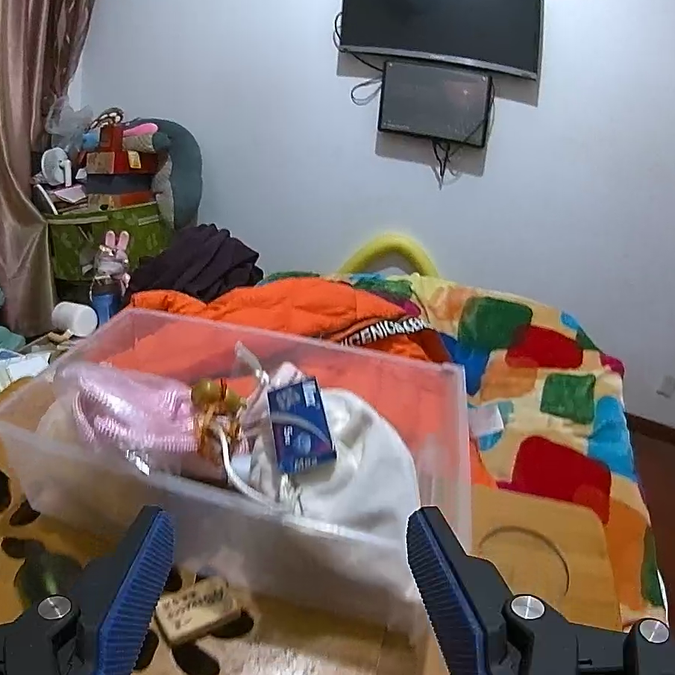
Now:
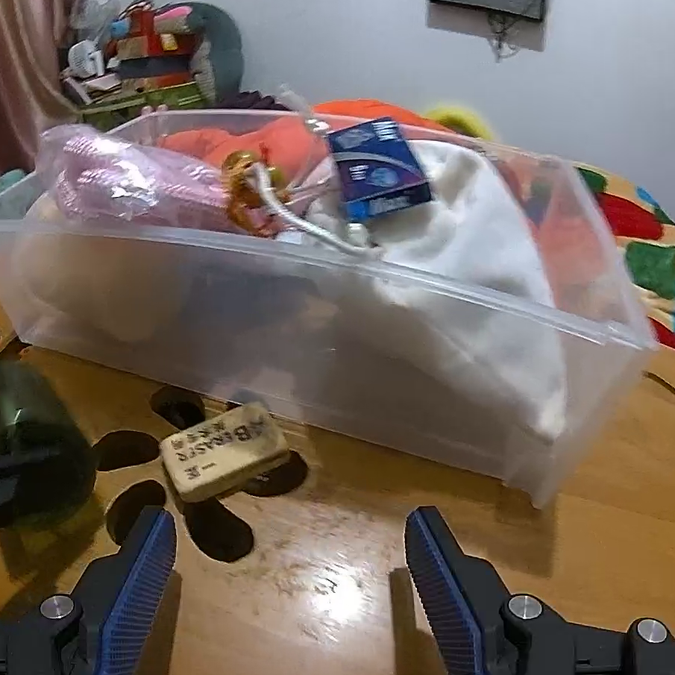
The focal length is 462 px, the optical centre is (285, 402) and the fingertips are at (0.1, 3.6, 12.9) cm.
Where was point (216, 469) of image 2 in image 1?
[193, 623]
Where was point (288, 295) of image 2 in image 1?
[237, 518]
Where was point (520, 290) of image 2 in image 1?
[391, 517]
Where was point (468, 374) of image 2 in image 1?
[356, 569]
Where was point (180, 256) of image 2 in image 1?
[166, 491]
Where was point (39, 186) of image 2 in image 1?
[51, 393]
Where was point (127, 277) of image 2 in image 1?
[127, 494]
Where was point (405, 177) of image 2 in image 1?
[317, 444]
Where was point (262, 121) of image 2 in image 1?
[218, 335]
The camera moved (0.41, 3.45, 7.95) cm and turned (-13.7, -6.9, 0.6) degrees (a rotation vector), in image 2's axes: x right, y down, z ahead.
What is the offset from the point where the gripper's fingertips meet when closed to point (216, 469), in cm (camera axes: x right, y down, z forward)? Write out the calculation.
Match in image 1: (193, 623)
Lens distortion: too large to triangulate
Estimated depth: about 14.6 cm
Right of the camera = (x - centre x) * depth / focal length = (216 - 285) * 14.6 / 462 = -2.2 cm
Down from the camera = (y - centre y) * depth / focal length = (469 - 402) * 14.6 / 462 = 2.1 cm
Offset = (right, down, depth) - fingertips = (-2.2, 2.1, 14.6) - (0.1, 3.6, 12.9) = (-2.3, -1.5, 1.7) cm
Is that point where the fingertips would close? no
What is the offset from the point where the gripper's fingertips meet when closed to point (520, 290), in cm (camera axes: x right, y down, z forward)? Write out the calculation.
Match in image 1: (391, 517)
Lens distortion: too large to triangulate
Estimated depth: about 11.8 cm
Right of the camera: about 6.8 cm
Down from the camera: about -3.2 cm
Offset = (right, down, depth) - fingertips = (6.8, -3.2, 11.8) - (0.1, 3.6, 12.9) = (6.7, -6.8, -1.1) cm
Is that point where the fingertips would close? no
